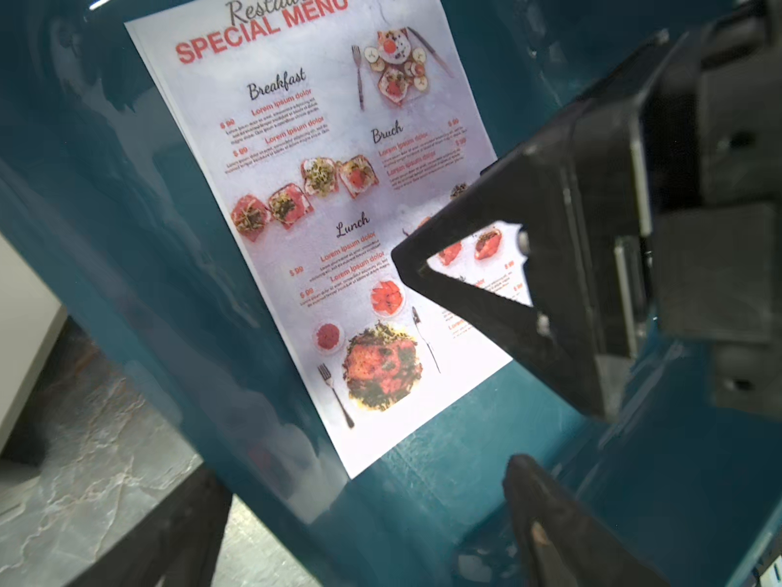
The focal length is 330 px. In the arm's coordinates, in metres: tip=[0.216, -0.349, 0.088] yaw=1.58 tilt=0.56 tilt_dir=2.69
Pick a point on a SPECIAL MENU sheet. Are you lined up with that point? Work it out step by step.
SPECIAL MENU sheet: at (319, 99)
Spot straight below the gripper: (324, 404)
Gap right in the picture ≈ -0.003 m
Gap up in the picture ≈ 0.136 m
Picture right, in the arm's axes = (cos(yaw), sin(yaw)) = (cos(1.58), sin(1.58)) = (-0.009, 1.000)
Picture up, in the arm's axes = (-sin(yaw), cos(yaw)) = (-1.000, -0.009)
Move = gap right * picture right + gap up * picture up = -0.003 * (-0.009, 1.000) + 0.136 * (-1.000, -0.009) = (-0.136, -0.004) m
Goal = tip + move = (0.216, -0.349) + (-0.136, -0.004) = (0.080, -0.353) m
Distance to move = sqrt((-0.136)^2 + (-0.004)^2) = 0.136 m
Lined up (within 0.02 m)? 0.136 >= 0.02, so no
